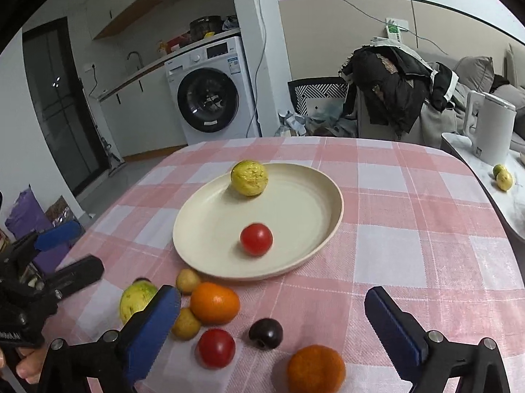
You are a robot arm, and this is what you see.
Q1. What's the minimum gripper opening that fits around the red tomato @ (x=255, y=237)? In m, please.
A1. 0.032 m

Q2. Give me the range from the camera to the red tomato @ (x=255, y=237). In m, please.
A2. 0.217 m

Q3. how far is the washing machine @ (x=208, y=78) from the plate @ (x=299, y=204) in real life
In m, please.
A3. 1.406 m

